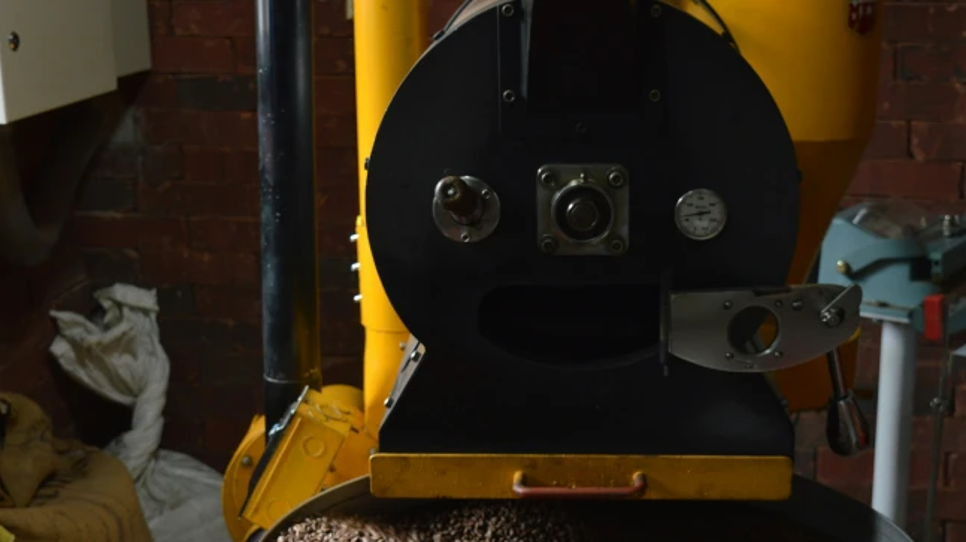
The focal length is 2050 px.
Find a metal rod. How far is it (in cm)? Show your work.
Location: (895, 421)
Endpoints: (890, 520), (899, 323)
Size in pixels = √((899 − 890)² + (520 − 323)²) = 197 px
Physical size ≈ 34.2 cm
Depth = focal length × physical size ÷ size in pixels = 2050 × 34.2 ÷ 197 = 355.9 cm
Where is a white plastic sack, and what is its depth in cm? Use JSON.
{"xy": [154, 472], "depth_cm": 394.4}
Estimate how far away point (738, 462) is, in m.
2.337
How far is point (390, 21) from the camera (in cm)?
280.3
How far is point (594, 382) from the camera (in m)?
2.316
